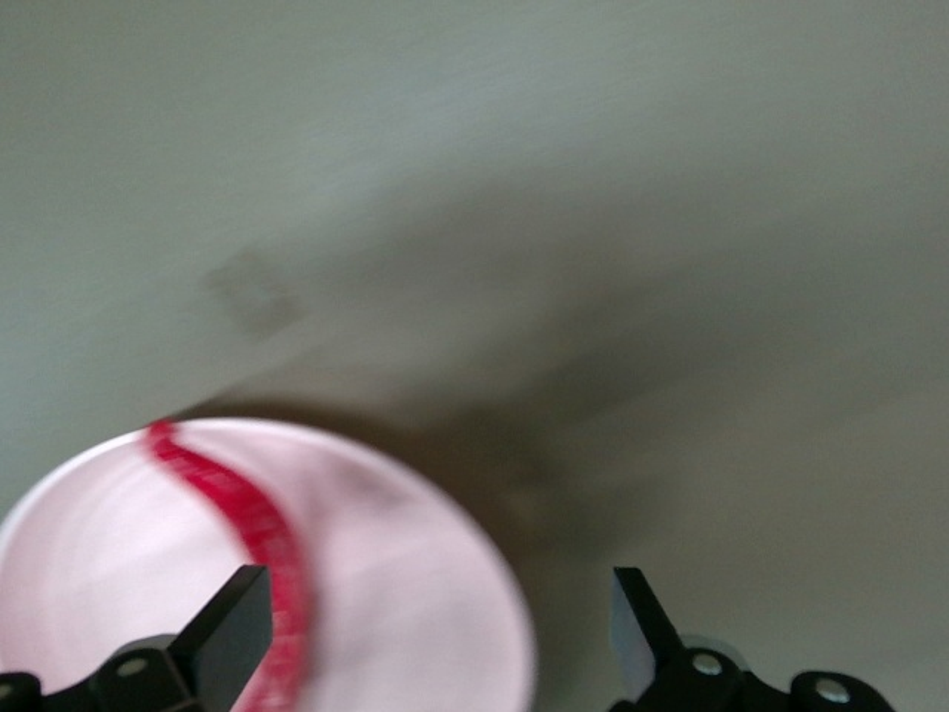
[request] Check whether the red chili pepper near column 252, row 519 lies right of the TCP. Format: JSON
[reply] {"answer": false}
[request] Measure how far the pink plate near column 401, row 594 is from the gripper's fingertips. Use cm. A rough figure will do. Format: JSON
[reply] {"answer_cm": 6}
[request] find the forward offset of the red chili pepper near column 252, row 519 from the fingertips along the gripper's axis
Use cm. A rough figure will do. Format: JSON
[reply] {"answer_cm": 4}
